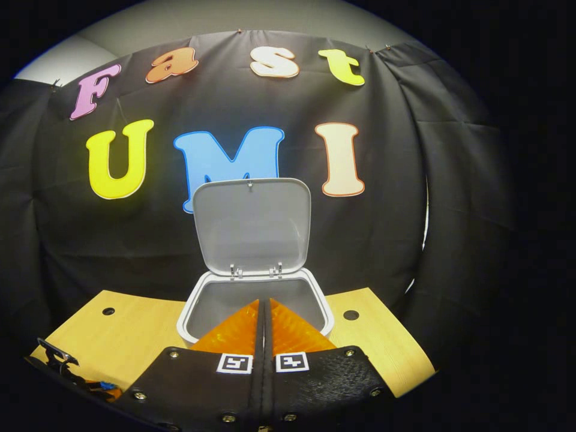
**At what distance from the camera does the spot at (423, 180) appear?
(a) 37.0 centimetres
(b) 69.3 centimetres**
b

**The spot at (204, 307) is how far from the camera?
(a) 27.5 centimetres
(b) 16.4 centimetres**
a

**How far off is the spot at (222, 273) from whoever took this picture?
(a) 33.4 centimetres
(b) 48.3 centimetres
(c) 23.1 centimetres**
a

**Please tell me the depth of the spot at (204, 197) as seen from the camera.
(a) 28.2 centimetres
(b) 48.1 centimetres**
a

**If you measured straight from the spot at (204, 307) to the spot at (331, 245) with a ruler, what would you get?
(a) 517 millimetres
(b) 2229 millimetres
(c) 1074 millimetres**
a

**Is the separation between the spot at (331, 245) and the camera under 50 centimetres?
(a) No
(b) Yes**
a

